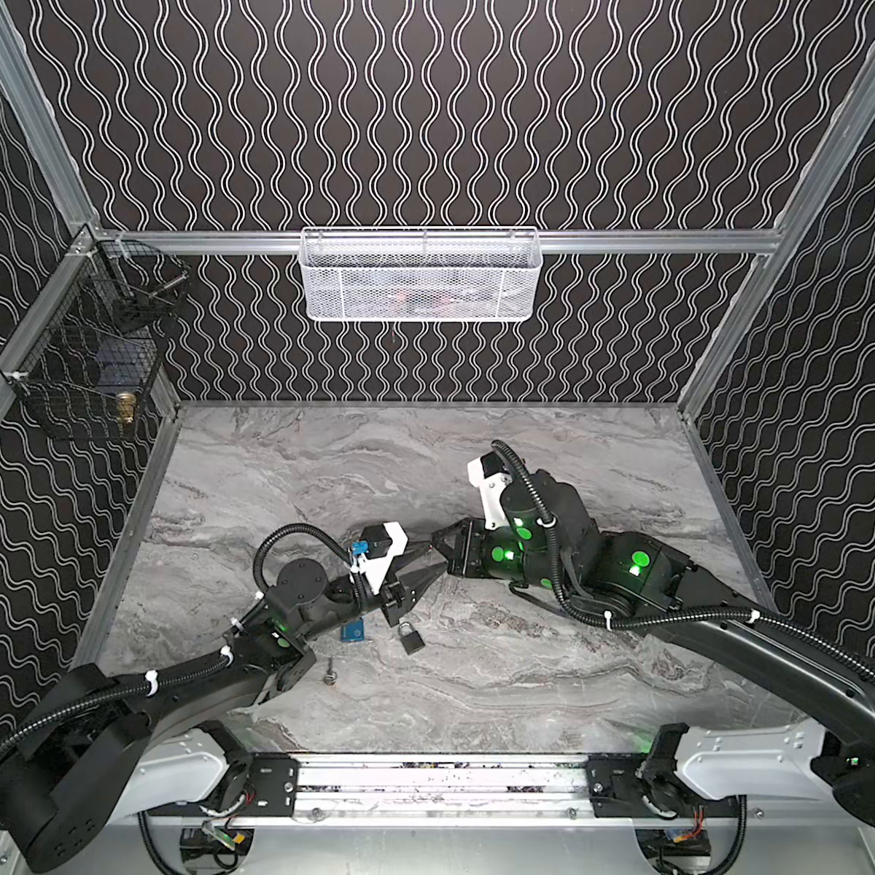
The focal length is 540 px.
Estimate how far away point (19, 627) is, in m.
0.780
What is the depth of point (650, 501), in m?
1.063
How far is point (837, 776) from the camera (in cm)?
46.3
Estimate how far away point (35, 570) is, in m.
0.811
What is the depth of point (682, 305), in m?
1.060
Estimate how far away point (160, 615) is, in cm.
92.3
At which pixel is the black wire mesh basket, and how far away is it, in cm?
(89, 354), 95.6 cm
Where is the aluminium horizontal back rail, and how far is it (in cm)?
(101, 240), 92.2 cm
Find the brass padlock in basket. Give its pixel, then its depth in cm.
(125, 399), 82.4 cm
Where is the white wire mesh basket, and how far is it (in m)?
(466, 280), 0.962 m
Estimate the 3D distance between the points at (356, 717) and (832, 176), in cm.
110.7
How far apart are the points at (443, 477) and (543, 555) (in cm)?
59.1
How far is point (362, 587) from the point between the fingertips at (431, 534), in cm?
10.9
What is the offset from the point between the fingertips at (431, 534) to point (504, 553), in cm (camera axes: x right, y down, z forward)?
7.2, 0.6, -11.5
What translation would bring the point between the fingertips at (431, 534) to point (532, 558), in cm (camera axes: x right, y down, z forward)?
8.8, 0.1, -16.6
